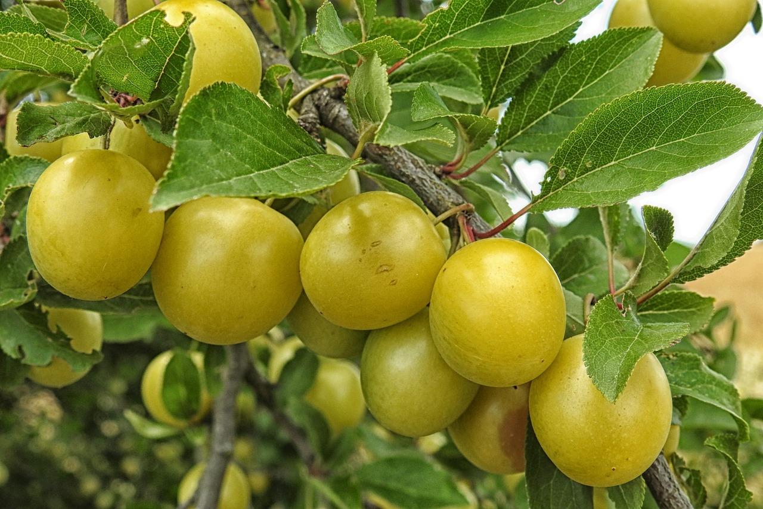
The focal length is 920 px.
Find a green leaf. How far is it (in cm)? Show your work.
Pixel: (242, 152)
Edge pixels: (174, 147), (356, 161)
Apparent size = √((356 − 174)² + (161 − 147)²) = 183 px
Actual size ≈ 4.0 cm
Distance = focal length × actual size / apparent size = 920 × 4.0 / 183 = 20.1 cm
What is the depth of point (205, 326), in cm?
23.8
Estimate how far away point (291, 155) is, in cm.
21.5
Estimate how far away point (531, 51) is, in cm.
26.5
